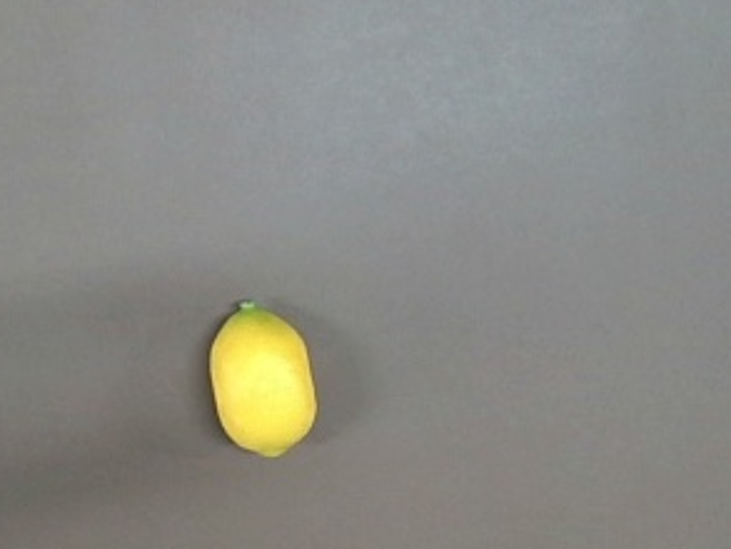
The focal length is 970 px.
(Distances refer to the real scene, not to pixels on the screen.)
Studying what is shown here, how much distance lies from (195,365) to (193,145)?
5.30 inches

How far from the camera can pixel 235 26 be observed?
57.6cm

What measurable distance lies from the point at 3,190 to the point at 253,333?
0.18 metres

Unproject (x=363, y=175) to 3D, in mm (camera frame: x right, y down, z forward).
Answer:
(-2, -59, 593)

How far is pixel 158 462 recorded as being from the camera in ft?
1.96

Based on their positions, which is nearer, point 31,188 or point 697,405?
point 31,188

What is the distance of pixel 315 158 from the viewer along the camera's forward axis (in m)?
0.59

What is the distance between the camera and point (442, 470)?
2.023 ft

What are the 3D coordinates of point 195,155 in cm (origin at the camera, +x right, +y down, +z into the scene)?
(-10.3, -7.1, 58.2)

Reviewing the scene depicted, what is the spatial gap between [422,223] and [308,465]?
16.8cm

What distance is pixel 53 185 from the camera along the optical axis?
0.57 m

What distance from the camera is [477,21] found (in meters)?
0.59

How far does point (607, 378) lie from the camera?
620 mm

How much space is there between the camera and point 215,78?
57.8cm

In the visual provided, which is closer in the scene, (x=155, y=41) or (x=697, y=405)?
(x=155, y=41)

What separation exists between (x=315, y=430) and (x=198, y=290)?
0.12 metres

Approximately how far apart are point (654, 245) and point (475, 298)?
11.6 cm

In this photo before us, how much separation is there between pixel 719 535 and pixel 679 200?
0.723 feet

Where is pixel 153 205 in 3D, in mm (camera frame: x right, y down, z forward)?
(-129, -41, 582)

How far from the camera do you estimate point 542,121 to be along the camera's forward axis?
60.0cm

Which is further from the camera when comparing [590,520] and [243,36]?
[590,520]
